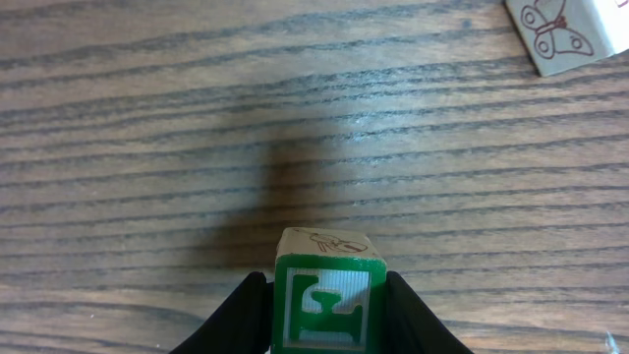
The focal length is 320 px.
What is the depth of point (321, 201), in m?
0.115
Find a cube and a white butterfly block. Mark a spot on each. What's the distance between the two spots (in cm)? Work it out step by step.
Cube: at (330, 265), depth ~ 7.9 cm
White butterfly block: at (575, 29), depth ~ 9.1 cm
Gap in the image plane ~ 9.6 cm
Depth gap = 9.1 - 7.9 = 1.2 cm
Straight-line distance = sqrt(gap in the image plane**2 + depth gap**2) = sqrt(9.6**2 + 1.2**2) = 9.7 cm
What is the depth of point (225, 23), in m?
0.109
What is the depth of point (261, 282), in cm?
8.9
